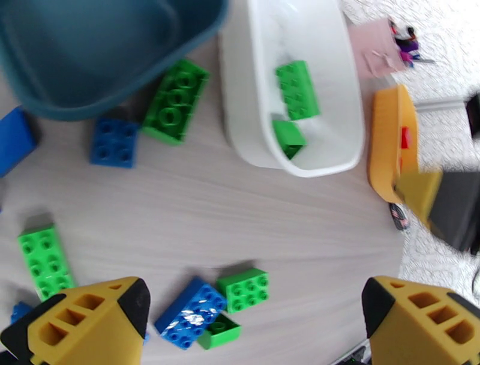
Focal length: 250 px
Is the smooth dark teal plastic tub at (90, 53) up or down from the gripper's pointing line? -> The gripper should go up.
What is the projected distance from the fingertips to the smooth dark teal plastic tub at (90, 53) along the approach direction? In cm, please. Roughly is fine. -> About 12 cm.
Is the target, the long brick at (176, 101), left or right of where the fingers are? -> Pretty sure it's left.
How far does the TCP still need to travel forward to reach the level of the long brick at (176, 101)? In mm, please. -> Roughly 129 mm ahead of the tips.
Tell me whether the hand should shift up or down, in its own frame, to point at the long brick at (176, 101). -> Move up.
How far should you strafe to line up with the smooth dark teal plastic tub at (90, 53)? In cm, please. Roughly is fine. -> Around 12 cm to the left.
